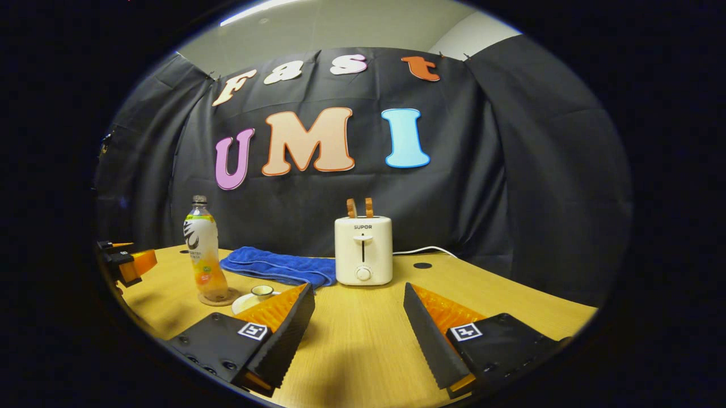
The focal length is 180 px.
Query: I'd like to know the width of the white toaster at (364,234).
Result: Maybe 0.13 m.
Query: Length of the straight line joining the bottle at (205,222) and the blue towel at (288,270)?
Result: About 0.25 m apart.
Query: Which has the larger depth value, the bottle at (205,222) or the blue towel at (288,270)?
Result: The blue towel is further away.
